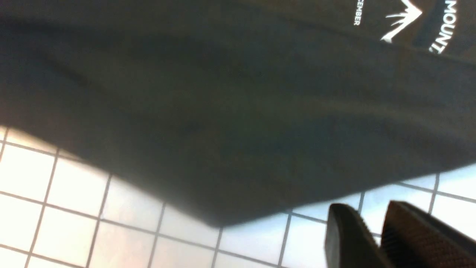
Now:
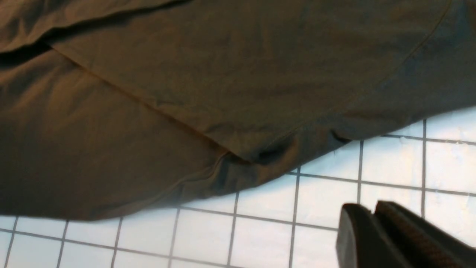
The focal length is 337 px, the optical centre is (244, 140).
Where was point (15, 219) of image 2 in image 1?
[6, 129]
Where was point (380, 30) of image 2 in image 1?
out of view
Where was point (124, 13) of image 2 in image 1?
out of view
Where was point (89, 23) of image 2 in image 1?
out of view
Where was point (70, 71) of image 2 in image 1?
out of view
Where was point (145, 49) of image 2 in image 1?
out of view
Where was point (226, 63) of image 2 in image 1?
out of view
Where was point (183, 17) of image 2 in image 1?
out of view
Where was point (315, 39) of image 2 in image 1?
out of view
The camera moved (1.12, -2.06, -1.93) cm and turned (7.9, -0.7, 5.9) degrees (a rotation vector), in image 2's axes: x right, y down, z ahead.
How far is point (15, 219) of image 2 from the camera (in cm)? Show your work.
Same point in image 1: (6, 129)
Lens distortion: small
Corrected for the turn = (6, 129) rotated by (-7.9, 0.7, -5.9) degrees = (12, 200)
Disparity in y = 200 - 219 = -19 px
Pixels from centre = 200 - 140 = 60 px
Depth = (focal length × move down - pixels from centre × move ahead) / disparity = (337 × (-2.06) - 60 × (-1.93)) / (-19) = (-694.22 - (-115.8)) / (-19) = -578.42 / (-19) = 30.4 cm
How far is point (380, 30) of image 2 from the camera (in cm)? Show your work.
Same point in image 1: out of view, so can't triangulate
Estimated depth ≈ 29.4 cm
